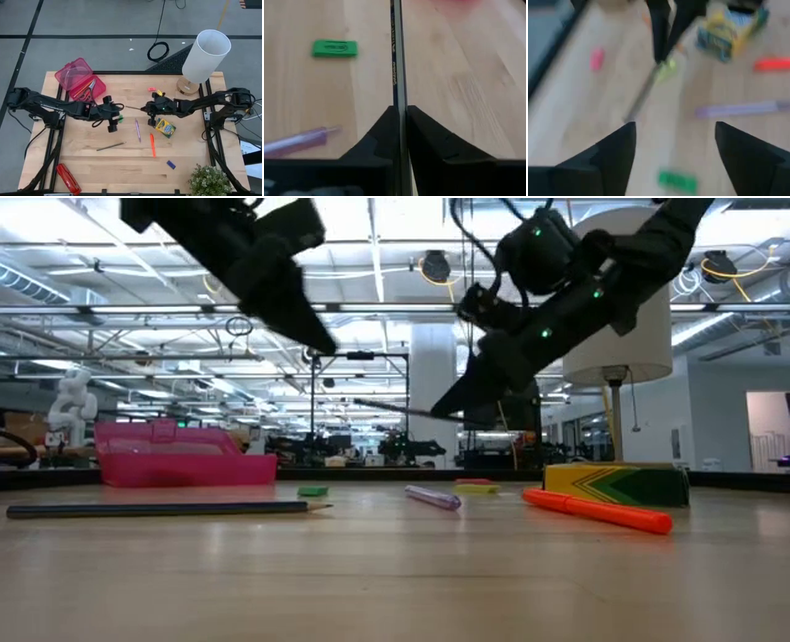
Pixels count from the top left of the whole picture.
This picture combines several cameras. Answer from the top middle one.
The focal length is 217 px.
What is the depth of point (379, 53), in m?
0.24
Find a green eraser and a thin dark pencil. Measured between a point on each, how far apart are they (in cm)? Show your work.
Green eraser: pixel (335, 48), depth ≈ 23.2 cm
Thin dark pencil: pixel (395, 50), depth ≈ 12.4 cm
Offset in the image plane ≈ 5.8 cm
Depth offset = 23.2 - 12.4 = 10.8 cm
Distance = sqrt(offset in the image plane^2 + depth offset^2) = sqrt(5.8^2 + 10.8^2) = 12.3 cm
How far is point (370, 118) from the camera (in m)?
0.20
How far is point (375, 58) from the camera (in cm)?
24.0
